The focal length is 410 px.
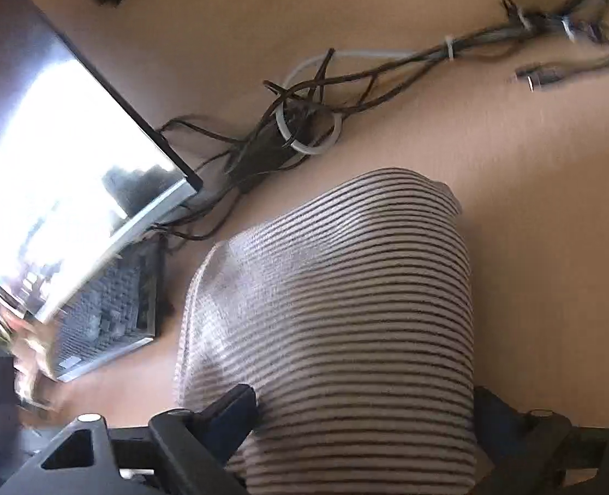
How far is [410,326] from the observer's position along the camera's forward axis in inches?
4.67

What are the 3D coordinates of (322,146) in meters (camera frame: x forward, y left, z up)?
(0.391, -0.016, 0.099)

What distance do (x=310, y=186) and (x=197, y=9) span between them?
0.232 metres

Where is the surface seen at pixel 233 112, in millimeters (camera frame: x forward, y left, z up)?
(464, 87, 162)

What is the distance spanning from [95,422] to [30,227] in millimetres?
431

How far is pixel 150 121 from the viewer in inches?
19.37

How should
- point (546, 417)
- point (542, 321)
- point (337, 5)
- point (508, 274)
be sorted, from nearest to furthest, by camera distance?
1. point (546, 417)
2. point (542, 321)
3. point (508, 274)
4. point (337, 5)

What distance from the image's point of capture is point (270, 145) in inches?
16.84

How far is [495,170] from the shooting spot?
22.8 cm

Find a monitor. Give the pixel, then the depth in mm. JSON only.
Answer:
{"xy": [41, 167], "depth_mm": 324}

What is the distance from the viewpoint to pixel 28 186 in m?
0.349

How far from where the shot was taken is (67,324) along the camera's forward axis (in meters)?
0.585

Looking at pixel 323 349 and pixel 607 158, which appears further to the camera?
pixel 607 158

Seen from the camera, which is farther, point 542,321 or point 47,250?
point 47,250

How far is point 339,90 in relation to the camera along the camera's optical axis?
1.277ft

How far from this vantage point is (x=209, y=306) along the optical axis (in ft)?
0.594

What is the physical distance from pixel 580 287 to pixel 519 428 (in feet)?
0.331
